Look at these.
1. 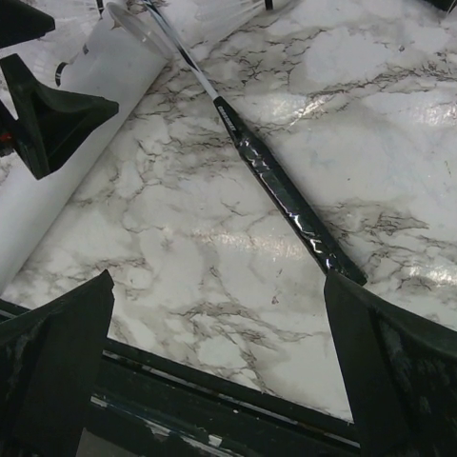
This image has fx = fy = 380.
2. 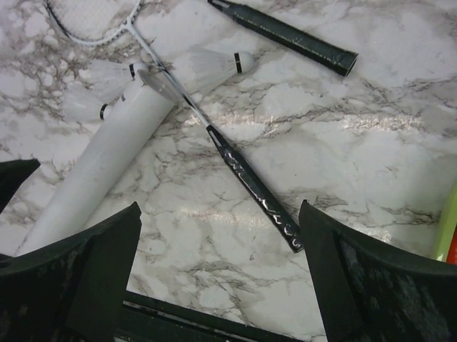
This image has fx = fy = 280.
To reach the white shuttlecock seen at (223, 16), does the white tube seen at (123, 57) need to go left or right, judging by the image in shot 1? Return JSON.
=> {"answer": "right"}
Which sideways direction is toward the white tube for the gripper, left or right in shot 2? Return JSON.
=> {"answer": "left"}
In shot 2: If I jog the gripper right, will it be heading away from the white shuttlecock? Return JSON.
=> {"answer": true}
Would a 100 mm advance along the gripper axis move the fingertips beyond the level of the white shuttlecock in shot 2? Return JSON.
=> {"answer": false}
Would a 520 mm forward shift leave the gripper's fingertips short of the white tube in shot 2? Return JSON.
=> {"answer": false}
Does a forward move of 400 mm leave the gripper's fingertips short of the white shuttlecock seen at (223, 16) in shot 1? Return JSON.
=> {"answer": false}
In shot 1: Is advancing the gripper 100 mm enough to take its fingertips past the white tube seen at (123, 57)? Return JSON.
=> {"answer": false}
